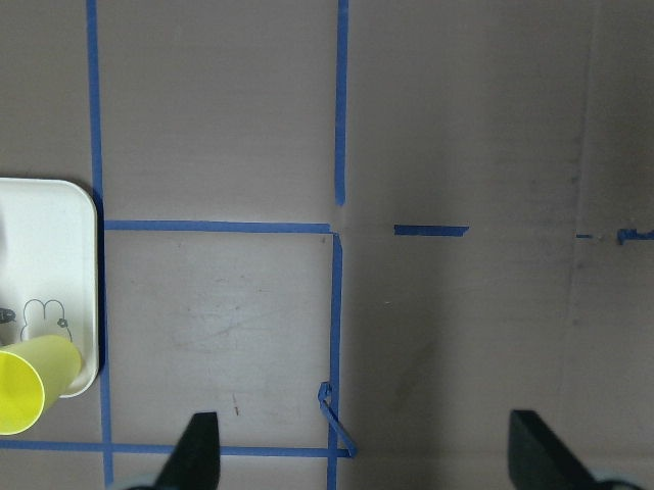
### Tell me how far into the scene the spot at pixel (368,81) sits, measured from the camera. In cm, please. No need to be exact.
Around 46 centimetres

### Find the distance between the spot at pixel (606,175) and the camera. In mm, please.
Around 467 millimetres

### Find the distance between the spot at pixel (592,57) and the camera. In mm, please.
Around 453 millimetres

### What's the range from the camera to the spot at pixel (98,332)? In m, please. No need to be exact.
Around 0.49 metres

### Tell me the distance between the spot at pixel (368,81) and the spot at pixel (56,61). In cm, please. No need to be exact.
Around 30 centimetres

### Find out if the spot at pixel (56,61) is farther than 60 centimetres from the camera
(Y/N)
N

